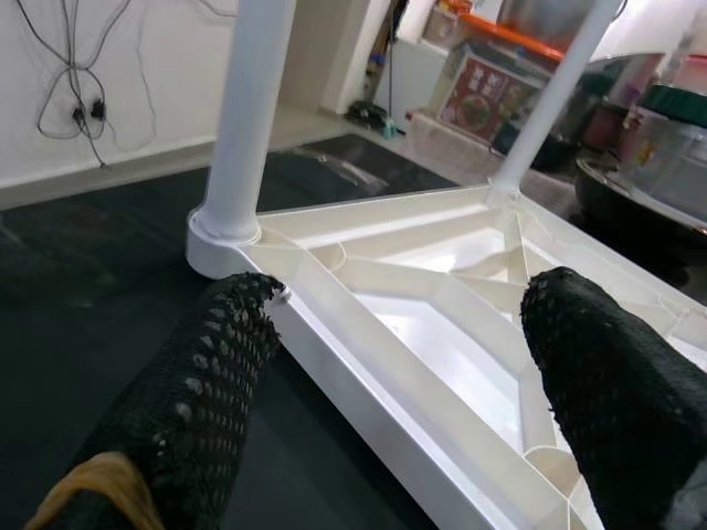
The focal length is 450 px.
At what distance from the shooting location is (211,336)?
0.074 meters

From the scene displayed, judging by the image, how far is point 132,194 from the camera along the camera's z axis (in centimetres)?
41.6

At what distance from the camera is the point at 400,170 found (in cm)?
76.8

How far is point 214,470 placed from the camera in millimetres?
67

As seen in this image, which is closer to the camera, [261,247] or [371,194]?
[261,247]

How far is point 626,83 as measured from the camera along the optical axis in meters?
1.146

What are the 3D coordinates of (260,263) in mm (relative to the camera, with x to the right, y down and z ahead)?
(-68, 2, 326)

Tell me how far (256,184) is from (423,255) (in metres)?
0.202

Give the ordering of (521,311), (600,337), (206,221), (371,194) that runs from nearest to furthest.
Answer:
(600,337) < (521,311) < (206,221) < (371,194)

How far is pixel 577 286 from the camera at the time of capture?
0.087 meters

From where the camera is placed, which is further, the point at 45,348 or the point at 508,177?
the point at 508,177

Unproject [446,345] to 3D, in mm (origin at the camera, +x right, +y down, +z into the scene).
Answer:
(71, 64, 342)

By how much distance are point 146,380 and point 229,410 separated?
0.015m

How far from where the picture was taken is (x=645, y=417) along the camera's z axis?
0.201ft

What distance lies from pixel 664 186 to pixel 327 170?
2.132 ft

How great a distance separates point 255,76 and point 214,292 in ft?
0.673

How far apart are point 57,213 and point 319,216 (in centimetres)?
20.9

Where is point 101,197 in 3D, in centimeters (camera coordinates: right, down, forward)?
(-22.4, -5.6, 39.7)

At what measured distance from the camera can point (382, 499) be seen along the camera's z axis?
0.238m

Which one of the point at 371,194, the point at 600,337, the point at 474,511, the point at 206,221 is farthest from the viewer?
the point at 371,194

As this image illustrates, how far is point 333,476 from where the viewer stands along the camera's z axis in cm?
24.2

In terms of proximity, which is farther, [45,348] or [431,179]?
[431,179]

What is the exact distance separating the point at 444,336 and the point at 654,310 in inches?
11.04
